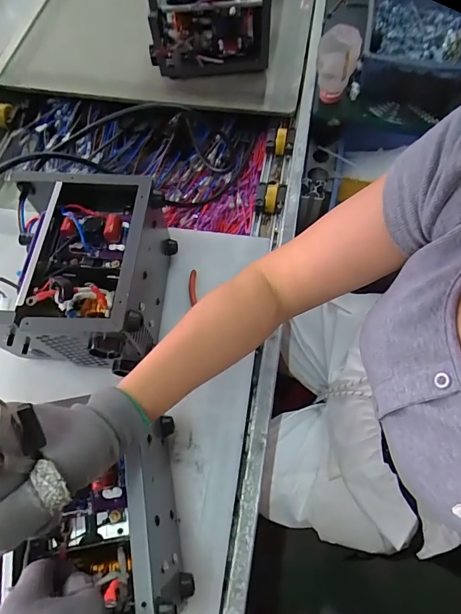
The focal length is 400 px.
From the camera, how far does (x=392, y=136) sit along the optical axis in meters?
0.762

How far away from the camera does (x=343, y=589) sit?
3.504 ft

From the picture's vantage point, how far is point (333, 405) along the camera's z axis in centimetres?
57.0

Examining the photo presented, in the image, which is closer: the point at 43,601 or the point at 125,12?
the point at 43,601

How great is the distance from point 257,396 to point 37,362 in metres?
0.302

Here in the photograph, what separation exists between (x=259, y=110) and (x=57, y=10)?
44.9 centimetres

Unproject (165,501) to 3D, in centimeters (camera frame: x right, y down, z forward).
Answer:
(-7.7, 23.1, 47.5)

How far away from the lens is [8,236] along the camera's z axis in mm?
639

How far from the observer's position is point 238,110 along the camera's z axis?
28.59 inches

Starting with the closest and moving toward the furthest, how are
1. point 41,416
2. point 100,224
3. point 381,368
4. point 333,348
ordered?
1. point 41,416
2. point 381,368
3. point 100,224
4. point 333,348

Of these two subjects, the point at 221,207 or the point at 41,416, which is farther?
the point at 221,207

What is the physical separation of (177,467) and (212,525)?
3.06 inches

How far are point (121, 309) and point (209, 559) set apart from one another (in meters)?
0.306

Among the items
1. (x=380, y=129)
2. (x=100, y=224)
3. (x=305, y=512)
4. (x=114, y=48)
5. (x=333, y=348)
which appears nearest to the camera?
(x=100, y=224)

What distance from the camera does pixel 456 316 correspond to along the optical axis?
0.906 feet

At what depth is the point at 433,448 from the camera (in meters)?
0.279

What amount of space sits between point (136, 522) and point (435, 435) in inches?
10.10

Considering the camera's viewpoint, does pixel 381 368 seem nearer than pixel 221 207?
Yes

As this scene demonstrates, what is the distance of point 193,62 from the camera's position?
2.382 ft

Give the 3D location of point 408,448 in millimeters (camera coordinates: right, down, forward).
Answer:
(132, 106, 297)

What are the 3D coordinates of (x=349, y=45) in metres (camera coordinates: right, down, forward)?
(0.186, -0.410, 0.625)

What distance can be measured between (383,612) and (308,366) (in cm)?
79.9

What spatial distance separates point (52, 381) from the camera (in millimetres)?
548
